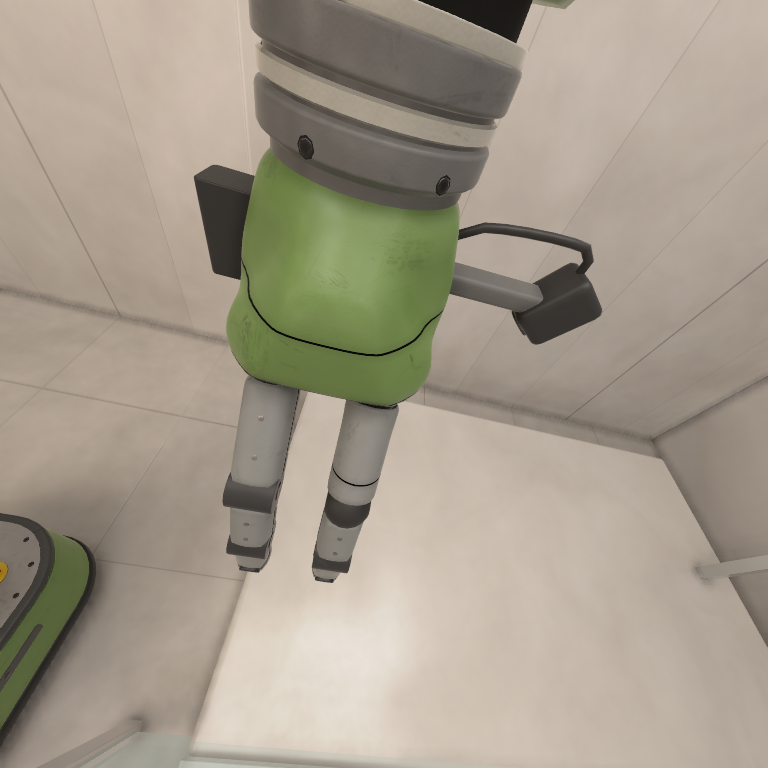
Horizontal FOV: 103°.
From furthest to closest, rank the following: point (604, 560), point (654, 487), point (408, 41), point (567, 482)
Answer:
point (654, 487)
point (567, 482)
point (604, 560)
point (408, 41)

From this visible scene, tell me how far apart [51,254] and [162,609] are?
4.135 ft

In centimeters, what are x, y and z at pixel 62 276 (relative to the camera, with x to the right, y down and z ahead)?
(-123.0, -41.1, 116.2)

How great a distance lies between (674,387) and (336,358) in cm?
174.8

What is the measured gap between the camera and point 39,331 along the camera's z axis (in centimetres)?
115.5

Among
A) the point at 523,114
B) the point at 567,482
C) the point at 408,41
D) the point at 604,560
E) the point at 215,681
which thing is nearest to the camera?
the point at 408,41

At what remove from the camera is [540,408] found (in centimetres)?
148.5

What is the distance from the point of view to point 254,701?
636 millimetres

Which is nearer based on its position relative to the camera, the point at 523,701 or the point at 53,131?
the point at 523,701

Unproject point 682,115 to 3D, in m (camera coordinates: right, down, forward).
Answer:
(0.667, -0.600, 0.678)

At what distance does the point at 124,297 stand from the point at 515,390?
169.6cm

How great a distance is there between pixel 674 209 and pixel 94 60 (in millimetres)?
1476

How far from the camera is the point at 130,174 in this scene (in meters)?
0.87

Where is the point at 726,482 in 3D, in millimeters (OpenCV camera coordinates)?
(1416, 407, 1256)

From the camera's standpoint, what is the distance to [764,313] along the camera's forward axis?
101.0 cm

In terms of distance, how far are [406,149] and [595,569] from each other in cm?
132.5

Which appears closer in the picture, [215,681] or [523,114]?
[215,681]

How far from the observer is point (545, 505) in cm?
109.5

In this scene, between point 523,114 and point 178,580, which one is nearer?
point 523,114

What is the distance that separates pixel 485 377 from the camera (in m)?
1.36

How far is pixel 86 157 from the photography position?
0.85m

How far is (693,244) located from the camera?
87.3 centimetres

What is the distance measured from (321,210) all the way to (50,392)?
4.801 ft
